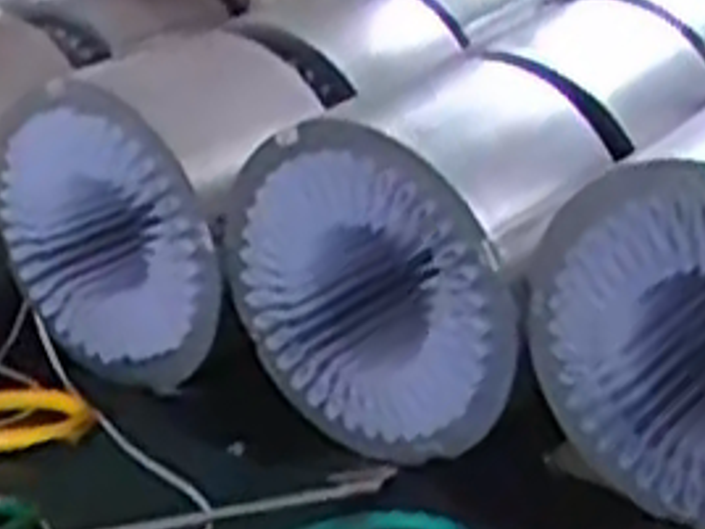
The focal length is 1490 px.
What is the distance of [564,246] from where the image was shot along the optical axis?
22.73 inches

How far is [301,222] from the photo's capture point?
65.8 centimetres

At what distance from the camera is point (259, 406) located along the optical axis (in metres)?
0.740

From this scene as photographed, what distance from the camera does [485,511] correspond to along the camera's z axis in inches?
25.55

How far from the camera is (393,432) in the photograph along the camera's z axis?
673mm

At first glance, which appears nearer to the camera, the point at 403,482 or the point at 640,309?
the point at 640,309

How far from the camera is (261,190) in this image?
66.6 cm

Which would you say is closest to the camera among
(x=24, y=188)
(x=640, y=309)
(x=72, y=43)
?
(x=640, y=309)

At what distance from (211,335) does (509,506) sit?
0.178 metres

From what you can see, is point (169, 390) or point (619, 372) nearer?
point (619, 372)

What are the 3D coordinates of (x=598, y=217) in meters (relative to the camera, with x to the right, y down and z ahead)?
(0.093, -0.018, 0.561)

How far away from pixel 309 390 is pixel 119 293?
0.121 metres

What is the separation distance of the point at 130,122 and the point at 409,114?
132mm

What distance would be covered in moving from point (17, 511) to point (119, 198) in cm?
15.8

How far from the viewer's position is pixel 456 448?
0.659 metres

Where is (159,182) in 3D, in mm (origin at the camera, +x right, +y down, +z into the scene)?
(-90, -38, 708)

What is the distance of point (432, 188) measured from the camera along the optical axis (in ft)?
2.006

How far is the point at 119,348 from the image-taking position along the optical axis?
77.4 centimetres

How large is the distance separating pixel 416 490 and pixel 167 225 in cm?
17.4

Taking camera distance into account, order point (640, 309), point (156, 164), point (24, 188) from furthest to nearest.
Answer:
point (24, 188) → point (156, 164) → point (640, 309)

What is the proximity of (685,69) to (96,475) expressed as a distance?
14.53 inches

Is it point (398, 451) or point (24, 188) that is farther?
point (24, 188)

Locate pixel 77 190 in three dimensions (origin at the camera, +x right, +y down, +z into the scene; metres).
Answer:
(-0.135, -0.036, 0.755)
